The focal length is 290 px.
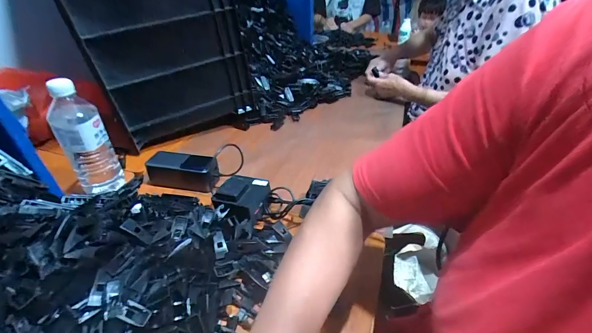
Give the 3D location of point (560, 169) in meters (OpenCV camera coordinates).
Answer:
(0.158, 0.002, 0.174)

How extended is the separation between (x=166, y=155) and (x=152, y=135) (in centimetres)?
13.8

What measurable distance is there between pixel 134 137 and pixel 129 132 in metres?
0.016

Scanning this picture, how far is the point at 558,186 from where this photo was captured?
175mm

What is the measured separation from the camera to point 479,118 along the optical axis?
214mm

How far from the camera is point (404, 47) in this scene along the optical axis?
1.098m

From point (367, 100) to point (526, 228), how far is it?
2.601 feet

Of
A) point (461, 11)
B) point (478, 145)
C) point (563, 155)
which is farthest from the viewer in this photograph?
point (461, 11)

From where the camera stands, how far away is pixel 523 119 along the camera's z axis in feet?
0.618

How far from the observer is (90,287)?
0.321 meters

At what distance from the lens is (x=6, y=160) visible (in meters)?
0.400

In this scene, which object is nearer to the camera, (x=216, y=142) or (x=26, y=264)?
(x=26, y=264)

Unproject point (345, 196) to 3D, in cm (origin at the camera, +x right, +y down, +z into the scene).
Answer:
(5.3, 3.3, 31.5)

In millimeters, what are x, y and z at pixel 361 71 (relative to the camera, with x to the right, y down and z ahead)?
(272, -391, 1206)

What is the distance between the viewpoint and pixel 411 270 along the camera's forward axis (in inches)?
21.62

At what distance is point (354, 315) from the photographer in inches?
14.14

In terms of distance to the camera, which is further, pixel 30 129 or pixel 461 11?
pixel 461 11

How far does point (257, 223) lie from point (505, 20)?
2.406 feet

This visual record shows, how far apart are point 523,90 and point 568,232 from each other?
0.090 meters

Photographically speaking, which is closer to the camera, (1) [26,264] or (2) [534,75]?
(2) [534,75]

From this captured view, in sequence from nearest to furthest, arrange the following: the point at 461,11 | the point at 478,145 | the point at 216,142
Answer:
the point at 478,145 < the point at 216,142 < the point at 461,11

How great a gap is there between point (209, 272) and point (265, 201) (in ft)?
0.476

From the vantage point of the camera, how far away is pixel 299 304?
0.265 meters
